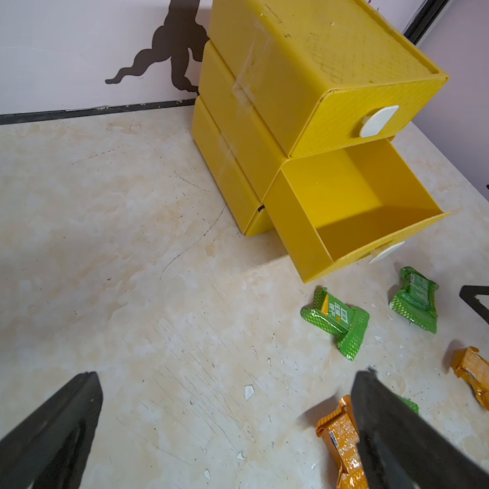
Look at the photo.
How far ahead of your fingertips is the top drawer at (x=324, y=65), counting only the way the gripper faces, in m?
0.211
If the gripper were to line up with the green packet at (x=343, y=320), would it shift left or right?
right
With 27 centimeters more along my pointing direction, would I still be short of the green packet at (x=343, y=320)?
no
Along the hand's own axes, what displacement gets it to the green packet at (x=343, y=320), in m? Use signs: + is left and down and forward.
[-0.159, 0.164, 0.205]
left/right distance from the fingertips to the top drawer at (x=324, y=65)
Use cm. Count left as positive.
-9.0
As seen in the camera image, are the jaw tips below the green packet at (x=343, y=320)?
yes
